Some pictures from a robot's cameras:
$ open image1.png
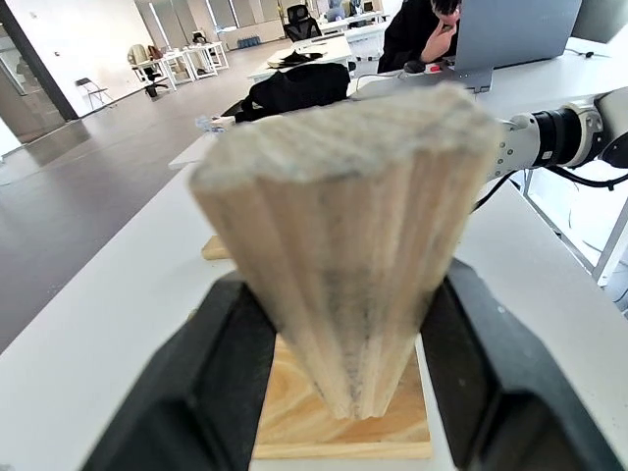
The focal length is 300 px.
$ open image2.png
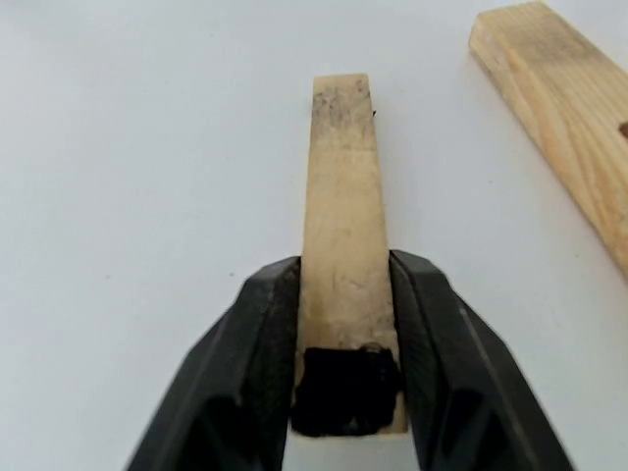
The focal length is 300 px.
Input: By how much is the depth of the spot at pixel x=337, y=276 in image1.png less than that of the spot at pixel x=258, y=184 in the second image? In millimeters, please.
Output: 66
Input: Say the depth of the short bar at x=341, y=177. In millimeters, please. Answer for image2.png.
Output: 108
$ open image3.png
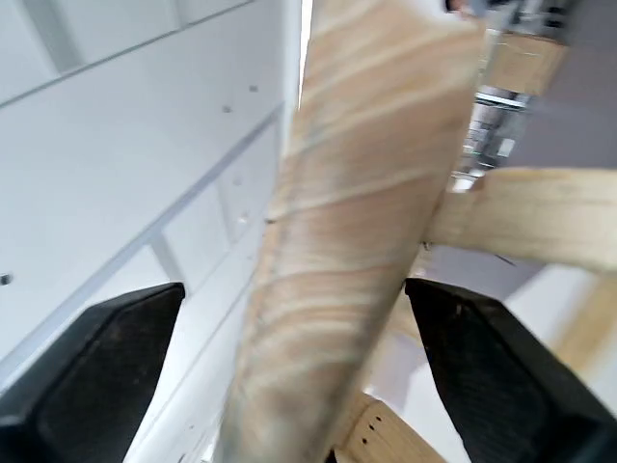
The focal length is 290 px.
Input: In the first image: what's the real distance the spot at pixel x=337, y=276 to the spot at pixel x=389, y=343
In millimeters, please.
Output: 30
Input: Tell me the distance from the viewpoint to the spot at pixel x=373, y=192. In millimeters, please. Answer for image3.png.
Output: 78
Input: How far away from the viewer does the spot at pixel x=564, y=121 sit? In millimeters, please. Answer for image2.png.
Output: 117
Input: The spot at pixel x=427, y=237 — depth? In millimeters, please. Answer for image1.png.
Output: 60
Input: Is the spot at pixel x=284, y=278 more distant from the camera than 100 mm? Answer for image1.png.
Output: no
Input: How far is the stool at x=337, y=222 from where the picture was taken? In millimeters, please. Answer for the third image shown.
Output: 82
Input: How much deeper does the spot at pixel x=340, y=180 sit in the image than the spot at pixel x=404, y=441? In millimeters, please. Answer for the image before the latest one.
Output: 26
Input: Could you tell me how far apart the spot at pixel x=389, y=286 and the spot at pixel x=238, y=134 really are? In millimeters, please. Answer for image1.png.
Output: 46
